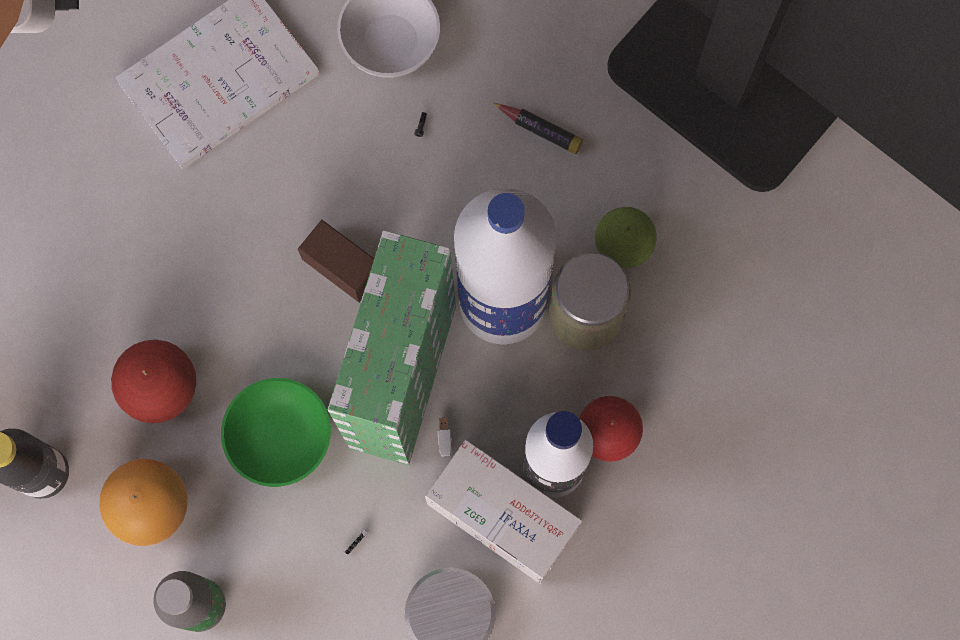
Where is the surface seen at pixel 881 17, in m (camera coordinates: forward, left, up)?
(1.358, -0.334, 0.252)

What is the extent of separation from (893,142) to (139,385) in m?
0.74

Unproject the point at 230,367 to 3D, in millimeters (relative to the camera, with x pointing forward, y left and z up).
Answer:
(1612, 246, -47)

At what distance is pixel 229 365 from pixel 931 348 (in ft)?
2.27

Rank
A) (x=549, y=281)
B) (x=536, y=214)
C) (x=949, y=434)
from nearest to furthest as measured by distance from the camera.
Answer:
(x=536, y=214) < (x=549, y=281) < (x=949, y=434)

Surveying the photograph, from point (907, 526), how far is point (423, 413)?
0.48m

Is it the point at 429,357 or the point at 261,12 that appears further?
the point at 261,12

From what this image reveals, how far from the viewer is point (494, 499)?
4.951 feet

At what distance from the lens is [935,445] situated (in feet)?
5.21

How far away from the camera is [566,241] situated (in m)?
1.64

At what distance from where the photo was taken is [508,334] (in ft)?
5.16

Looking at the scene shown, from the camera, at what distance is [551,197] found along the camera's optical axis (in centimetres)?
164.9

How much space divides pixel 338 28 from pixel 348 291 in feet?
0.89

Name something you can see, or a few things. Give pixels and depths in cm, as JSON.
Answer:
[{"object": "marker", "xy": [542, 128], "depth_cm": 164.8}, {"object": "block", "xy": [337, 259], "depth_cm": 159.0}]

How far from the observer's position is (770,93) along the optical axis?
1.66m

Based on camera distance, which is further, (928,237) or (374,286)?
(928,237)

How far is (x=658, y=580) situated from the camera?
1562mm

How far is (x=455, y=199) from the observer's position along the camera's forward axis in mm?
1649
